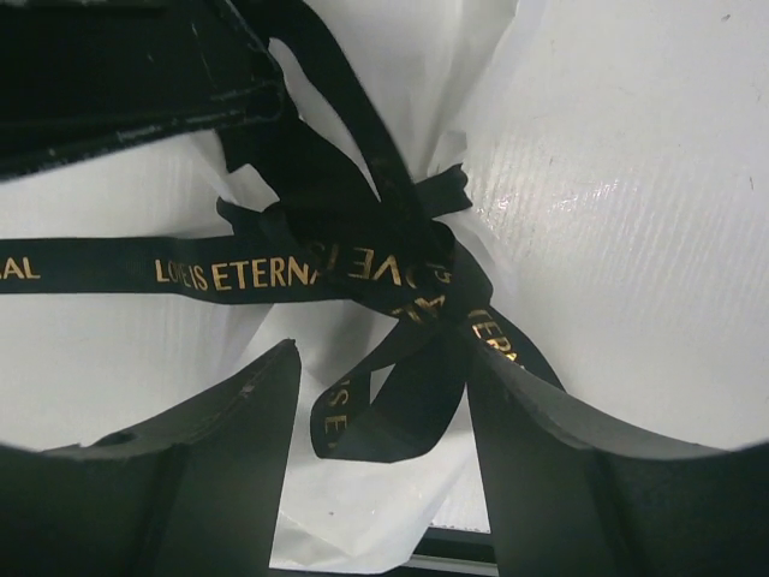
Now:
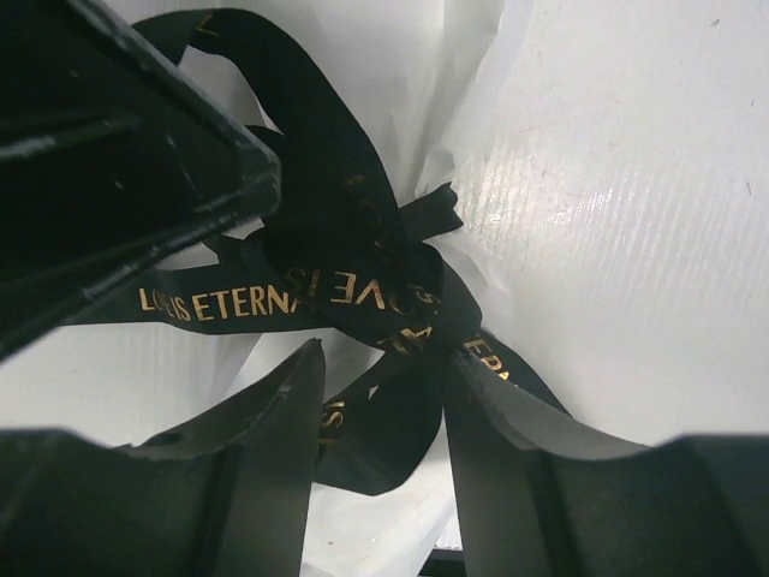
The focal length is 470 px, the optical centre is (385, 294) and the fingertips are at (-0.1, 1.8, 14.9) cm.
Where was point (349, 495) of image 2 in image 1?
[356, 467]
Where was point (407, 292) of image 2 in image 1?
[424, 269]
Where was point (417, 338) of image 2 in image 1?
[431, 307]
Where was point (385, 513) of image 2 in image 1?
[385, 487]
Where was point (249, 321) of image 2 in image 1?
[267, 292]
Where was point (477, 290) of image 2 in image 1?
[484, 269]
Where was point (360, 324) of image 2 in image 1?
[377, 298]
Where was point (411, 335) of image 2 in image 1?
[425, 305]
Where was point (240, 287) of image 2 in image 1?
[261, 258]
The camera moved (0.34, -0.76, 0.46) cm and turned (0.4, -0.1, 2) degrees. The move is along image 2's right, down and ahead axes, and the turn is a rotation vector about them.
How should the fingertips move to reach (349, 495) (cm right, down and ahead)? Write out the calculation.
Same point in image 1: (356, 467)
Lens distortion: small
Corrected for the turn = (356, 467) rotated by (-0.4, 0.1, -2) degrees = (363, 472)
Parallax in y = 472 − 495 = -23 px
Pixels from centre = 472 − 294 = 178 px
Depth = (focal length × move down − pixels from centre × move ahead) ÷ parallax = (470 × (-0.76) − 178 × 0.46) ÷ (-23) = (-357.2 − 81.88) ÷ (-23) = -439.08 ÷ (-23) = 19.1 cm
Right of the camera = (x − centre x) × depth ÷ focal length = (349 − 385) × 19.1 ÷ 470 = -1.5 cm
Down from the camera = (y − centre y) × depth ÷ focal length = (495 − 294) × 19.1 ÷ 470 = 8.2 cm
Offset = (right, down, depth) − fingertips = (-1.5, 8.2, 19.1) − (-0.1, 1.8, 14.9) = (-1.4, 6.4, 4.2) cm
Between the fingers? no
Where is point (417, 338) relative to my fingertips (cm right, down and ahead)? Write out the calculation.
Same point in image 1: (431, 307)
Lens distortion: small
Corrected for the turn = (431, 307) rotated by (-0.4, 0.1, -2) degrees = (432, 309)
Parallax in y = 309 − 338 = -29 px
Pixels from centre = 309 − 294 = 15 px
Depth = (focal length × move down − pixels from centre × move ahead) ÷ parallax = (470 × (-0.76) − 15 × 0.46) ÷ (-29) = (-357.2 − 6.9) ÷ (-29) = -364.1 ÷ (-29) = 12.6 cm
Right of the camera = (x − centre x) × depth ÷ focal length = (417 − 385) × 12.6 ÷ 470 = 0.9 cm
Down from the camera = (y − centre y) × depth ÷ focal length = (338 − 294) × 12.6 ÷ 470 = 1.2 cm
Offset = (right, down, depth) − fingertips = (0.9, 1.2, 12.6) − (-0.1, 1.8, 14.9) = (1.0, -0.6, -2.3) cm
Between the fingers? no
